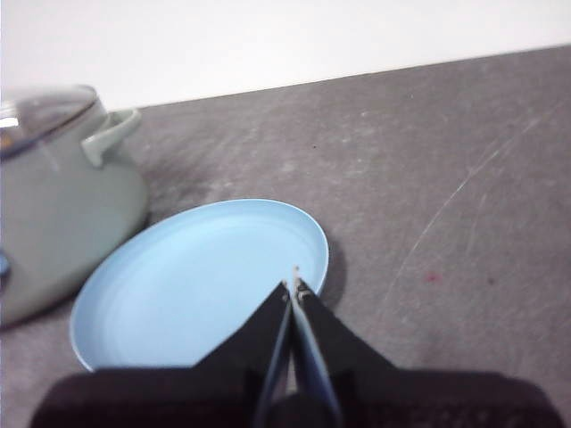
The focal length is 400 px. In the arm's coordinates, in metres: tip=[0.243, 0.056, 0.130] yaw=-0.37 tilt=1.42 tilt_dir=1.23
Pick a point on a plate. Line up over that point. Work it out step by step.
Plate: at (179, 287)
Going straight down, the gripper lands: below the image
Error right in the image ≈ -0.115 m
Error up in the image ≈ 0.153 m
Image right, in the arm's axes = (cos(yaw), sin(yaw)) = (cos(-0.37), sin(-0.37)) = (0.932, -0.362)
Image up, in the arm's axes = (-sin(yaw), cos(yaw)) = (0.362, 0.932)
Move = error right × image right + error up × image up = -0.115 × (0.932, -0.362) + 0.153 × (0.362, 0.932) = (-0.052, 0.184) m
Target = tip + move = (0.243, 0.056) + (-0.052, 0.184) = (0.191, 0.240) m
Length of the move = √((-0.052)² + 0.184²) = 0.191 m
Already lined up (within 0.02 m)? 0.191 ≥ 0.02, so no
